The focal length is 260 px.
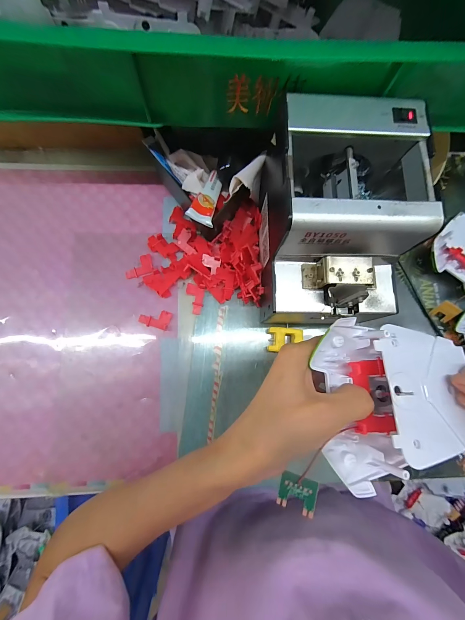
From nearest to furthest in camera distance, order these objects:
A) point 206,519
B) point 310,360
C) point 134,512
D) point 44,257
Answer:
point 310,360
point 134,512
point 206,519
point 44,257

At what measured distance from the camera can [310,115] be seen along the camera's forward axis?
0.692ft

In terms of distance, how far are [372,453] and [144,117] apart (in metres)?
0.327

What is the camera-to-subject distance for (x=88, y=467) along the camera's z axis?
0.288 meters

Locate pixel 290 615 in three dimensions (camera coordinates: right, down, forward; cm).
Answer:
(3.9, 20.7, 17.5)

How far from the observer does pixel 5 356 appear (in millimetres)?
302

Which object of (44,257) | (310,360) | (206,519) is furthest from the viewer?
(44,257)

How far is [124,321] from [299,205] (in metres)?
0.239

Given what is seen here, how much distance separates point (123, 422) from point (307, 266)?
269 millimetres

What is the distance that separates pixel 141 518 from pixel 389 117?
370 millimetres

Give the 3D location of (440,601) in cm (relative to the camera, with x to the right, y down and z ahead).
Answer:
(15.1, 21.2, 18.7)

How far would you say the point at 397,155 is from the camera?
0.237 meters

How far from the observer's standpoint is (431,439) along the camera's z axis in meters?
0.155

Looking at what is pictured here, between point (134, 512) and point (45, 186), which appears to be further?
point (45, 186)

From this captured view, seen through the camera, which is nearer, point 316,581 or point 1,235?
point 316,581

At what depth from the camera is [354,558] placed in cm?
21.0

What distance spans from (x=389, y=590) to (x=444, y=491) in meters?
0.536

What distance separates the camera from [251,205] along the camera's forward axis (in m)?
0.330

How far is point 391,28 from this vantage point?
10.83 inches

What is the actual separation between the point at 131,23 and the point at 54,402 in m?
0.364

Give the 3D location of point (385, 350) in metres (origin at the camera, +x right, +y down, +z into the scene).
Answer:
(0.099, 0.026, 0.167)

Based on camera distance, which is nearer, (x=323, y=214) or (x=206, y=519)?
(x=323, y=214)

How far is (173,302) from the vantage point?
324mm
